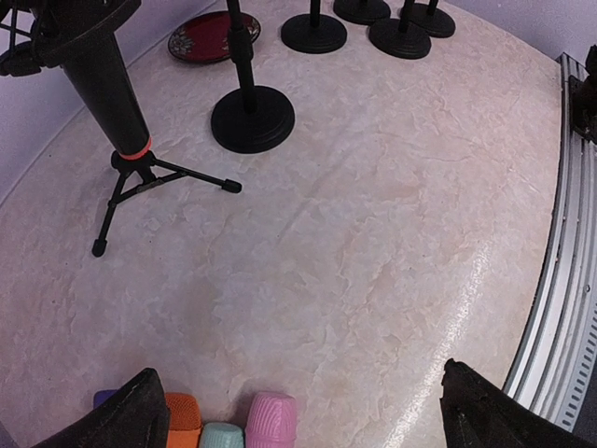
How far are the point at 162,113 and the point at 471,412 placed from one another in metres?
0.48

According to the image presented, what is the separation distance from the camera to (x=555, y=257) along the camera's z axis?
341mm

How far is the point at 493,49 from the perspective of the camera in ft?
1.70

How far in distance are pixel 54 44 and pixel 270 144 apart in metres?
0.30

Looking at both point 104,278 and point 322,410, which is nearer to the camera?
point 322,410

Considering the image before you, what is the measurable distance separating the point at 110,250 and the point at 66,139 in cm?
22.8

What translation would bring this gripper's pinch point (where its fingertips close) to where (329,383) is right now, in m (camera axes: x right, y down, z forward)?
(0.028, 0.101, 0.197)

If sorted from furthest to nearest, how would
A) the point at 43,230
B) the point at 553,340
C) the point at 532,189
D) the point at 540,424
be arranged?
the point at 532,189
the point at 43,230
the point at 553,340
the point at 540,424

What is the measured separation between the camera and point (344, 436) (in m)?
0.27

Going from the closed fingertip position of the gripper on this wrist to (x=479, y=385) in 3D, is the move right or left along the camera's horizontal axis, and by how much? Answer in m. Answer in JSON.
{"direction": "right", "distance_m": 0.047}

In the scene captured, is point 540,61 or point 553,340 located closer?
point 553,340

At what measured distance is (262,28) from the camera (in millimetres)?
513

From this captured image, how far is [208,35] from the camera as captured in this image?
1.623ft

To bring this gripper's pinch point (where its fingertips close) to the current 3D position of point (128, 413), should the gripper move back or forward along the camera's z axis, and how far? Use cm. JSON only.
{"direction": "back", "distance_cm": 2.3}

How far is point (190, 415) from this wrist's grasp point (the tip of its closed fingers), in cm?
21.5

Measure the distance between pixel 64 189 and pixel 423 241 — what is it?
0.47 m

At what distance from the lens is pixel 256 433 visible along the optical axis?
0.24 m

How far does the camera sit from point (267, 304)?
1.059ft

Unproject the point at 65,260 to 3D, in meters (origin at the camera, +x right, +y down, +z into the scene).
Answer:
(-0.290, 0.045, 0.337)

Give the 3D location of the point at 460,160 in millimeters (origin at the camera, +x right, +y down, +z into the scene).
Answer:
(213, -85, 397)

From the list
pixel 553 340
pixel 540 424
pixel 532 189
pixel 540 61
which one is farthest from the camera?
pixel 540 61

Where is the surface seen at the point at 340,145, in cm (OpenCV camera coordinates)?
(5.2, -9.9, 40.2)

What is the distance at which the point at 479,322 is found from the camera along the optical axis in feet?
1.02

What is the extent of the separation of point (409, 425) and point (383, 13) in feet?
2.12

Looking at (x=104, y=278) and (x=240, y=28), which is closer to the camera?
(x=240, y=28)

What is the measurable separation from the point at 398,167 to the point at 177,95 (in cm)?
33.1

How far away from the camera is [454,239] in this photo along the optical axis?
0.35 metres
